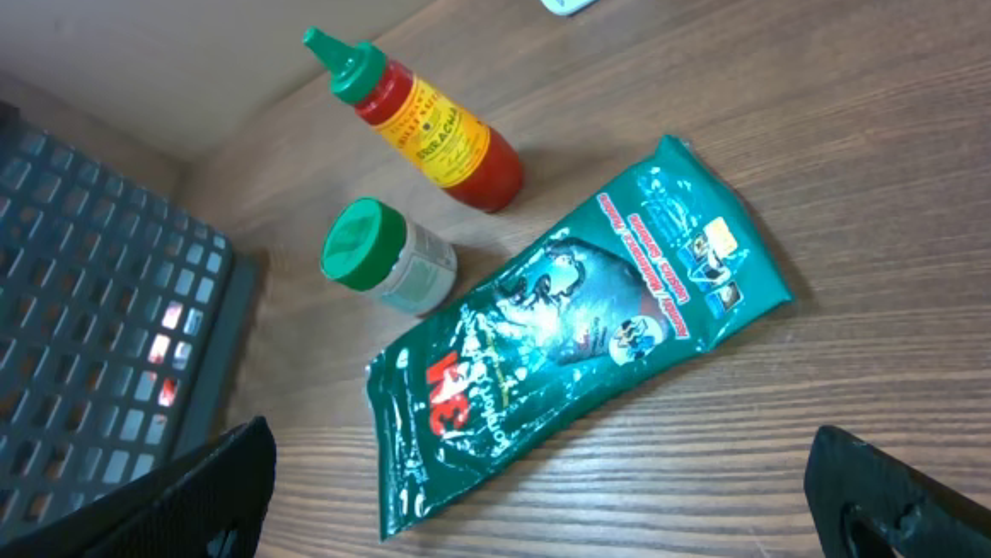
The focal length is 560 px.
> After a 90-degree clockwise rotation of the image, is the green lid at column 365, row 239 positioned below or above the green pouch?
above
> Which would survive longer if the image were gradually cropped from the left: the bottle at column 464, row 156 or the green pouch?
the green pouch
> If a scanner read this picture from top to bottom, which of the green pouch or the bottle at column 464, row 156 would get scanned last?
the green pouch
